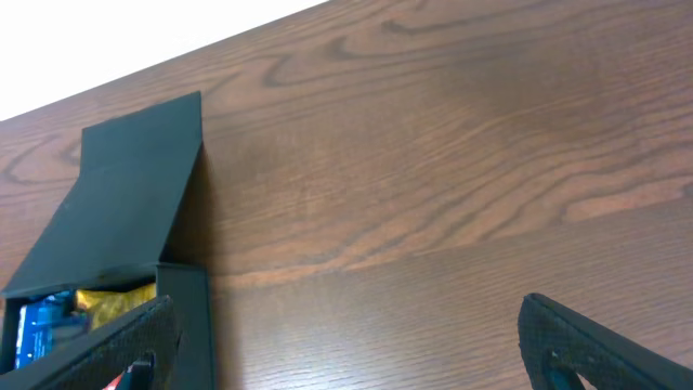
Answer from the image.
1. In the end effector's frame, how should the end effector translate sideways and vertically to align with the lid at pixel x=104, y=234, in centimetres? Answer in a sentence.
The sideways and vertical offset from the gripper's axis to the lid at pixel x=104, y=234 is 26.8 centimetres to the left and 13.2 centimetres down.
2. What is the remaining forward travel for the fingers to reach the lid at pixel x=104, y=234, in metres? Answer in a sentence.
Only counting the approach direction, the lid at pixel x=104, y=234 is forward of the fingertip plane by 0.260 metres.
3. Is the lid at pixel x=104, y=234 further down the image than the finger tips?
No.
